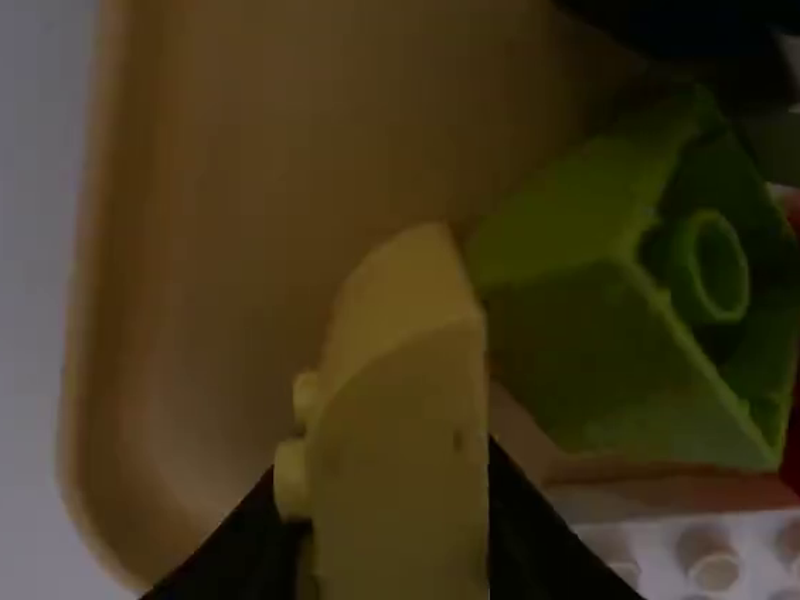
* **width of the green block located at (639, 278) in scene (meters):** 0.039
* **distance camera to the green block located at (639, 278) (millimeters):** 53
